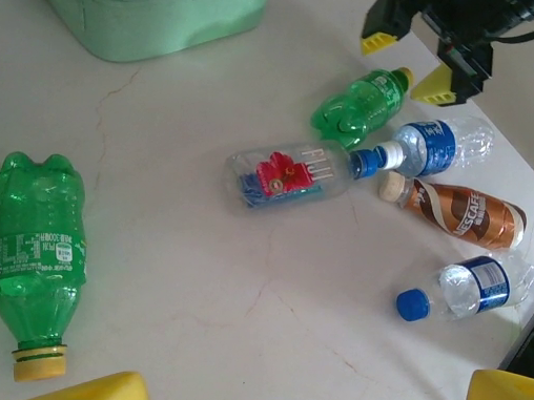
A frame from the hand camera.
(1) To list the brown bottle at (463,212) after the green bottle at (35,255) when naming things across the image from one edge to the other, which edge, right or left, do you begin at? Answer in JSON.
Solution: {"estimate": "left"}
(2) Suppose both were swapped for identical balls at the same spots. Which ball would appear tinier, the green bottle at (35,255) or the brown bottle at (463,212)? Answer in JSON.
Solution: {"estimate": "the brown bottle"}
(3) Would moving the gripper leftward in the image take it from the green bottle at (35,255) toward the brown bottle at (463,212)? Answer in JSON.
Solution: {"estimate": "no"}
(4) Pulled directly away from the camera, would the green bottle at (35,255) lead the way ahead of the brown bottle at (463,212)? Answer in JSON.
Solution: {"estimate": "no"}
